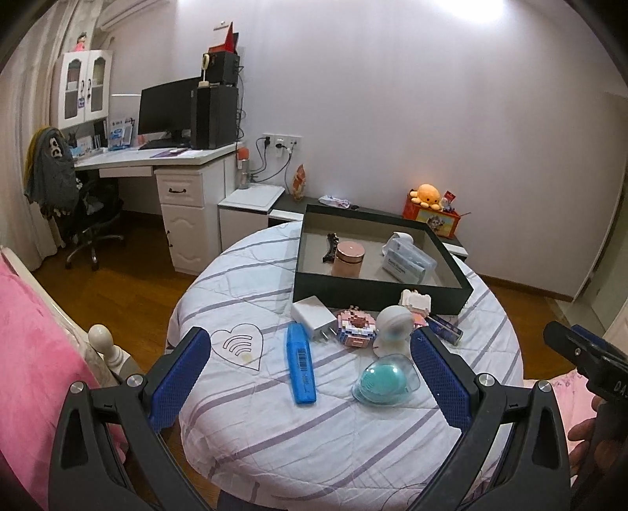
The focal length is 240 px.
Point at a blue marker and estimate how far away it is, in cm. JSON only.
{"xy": [300, 362], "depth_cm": 24.2}
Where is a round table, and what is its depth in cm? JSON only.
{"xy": [275, 425], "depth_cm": 18.9}
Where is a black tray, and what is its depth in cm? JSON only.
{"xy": [377, 299], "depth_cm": 32.4}
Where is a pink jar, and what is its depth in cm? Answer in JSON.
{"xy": [348, 258], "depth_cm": 35.4}
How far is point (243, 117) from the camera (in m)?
1.320
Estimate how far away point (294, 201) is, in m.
1.461
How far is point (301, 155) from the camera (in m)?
1.420
